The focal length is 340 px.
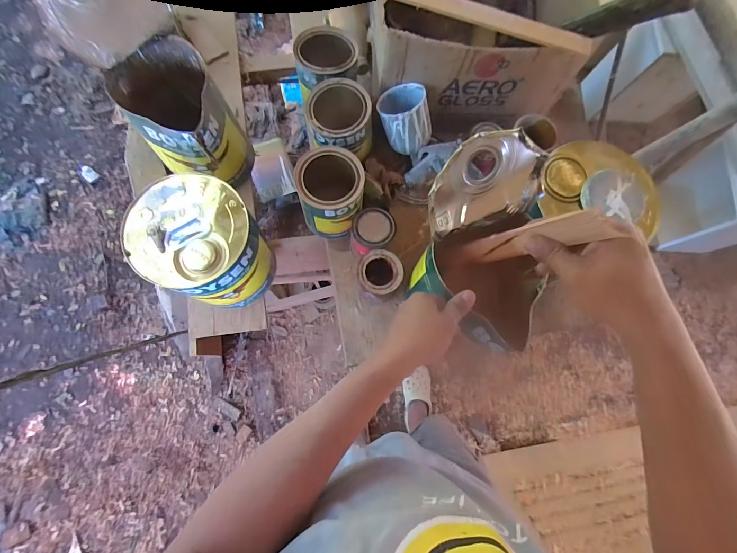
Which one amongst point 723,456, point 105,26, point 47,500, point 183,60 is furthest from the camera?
point 47,500

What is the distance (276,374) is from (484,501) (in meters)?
1.034

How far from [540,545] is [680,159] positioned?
1.100 meters

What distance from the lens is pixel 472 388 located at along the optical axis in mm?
1271

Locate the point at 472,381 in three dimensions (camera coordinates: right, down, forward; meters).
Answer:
(0.390, 0.394, 1.271)

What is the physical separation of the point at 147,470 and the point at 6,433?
0.467m

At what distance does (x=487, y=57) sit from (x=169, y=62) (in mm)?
500

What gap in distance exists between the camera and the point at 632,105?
5.028 ft

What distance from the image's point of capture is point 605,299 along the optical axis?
276mm

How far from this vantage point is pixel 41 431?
1.197 m

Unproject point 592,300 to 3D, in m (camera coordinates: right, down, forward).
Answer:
(0.186, 0.020, 0.282)

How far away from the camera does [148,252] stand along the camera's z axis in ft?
1.473

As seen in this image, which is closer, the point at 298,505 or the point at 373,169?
the point at 298,505

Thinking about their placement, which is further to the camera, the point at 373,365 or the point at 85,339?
the point at 85,339

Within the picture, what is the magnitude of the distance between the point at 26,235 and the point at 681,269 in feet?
8.770

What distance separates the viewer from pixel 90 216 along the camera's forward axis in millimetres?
1388

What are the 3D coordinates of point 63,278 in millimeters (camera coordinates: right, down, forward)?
(-1184, 9, 1316)

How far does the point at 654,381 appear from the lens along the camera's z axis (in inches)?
10.23

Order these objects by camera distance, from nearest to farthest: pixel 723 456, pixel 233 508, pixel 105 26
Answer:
pixel 723 456 < pixel 233 508 < pixel 105 26

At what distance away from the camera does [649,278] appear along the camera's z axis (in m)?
0.268

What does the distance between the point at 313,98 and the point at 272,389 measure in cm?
100.3

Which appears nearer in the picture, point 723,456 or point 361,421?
point 723,456

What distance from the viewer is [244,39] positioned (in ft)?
4.759
